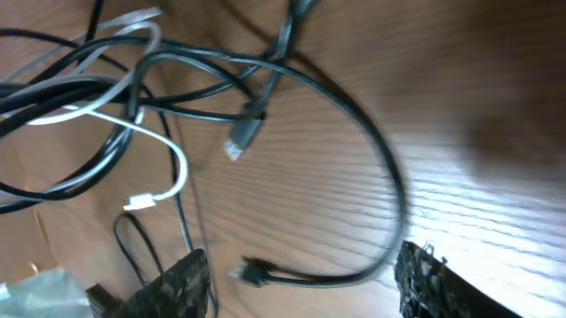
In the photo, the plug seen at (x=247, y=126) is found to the left of the gripper.
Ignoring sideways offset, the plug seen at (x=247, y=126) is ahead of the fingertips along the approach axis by 99 millimetres.
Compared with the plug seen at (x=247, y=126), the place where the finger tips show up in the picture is lower.
